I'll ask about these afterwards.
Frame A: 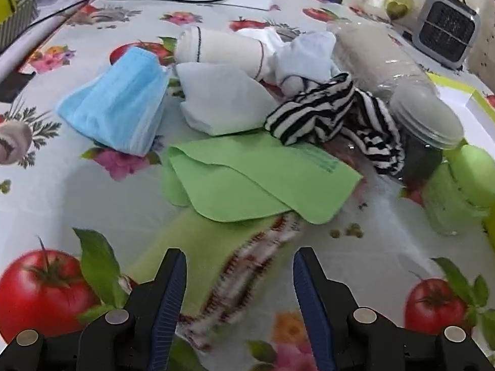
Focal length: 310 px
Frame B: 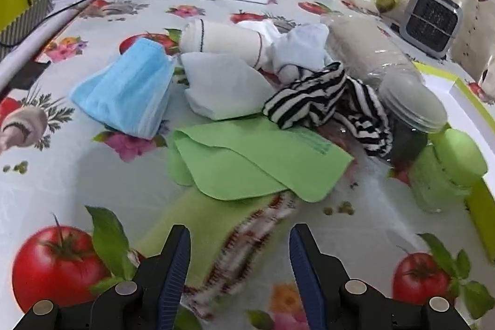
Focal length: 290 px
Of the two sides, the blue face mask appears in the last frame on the left.
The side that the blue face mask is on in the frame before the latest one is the left.
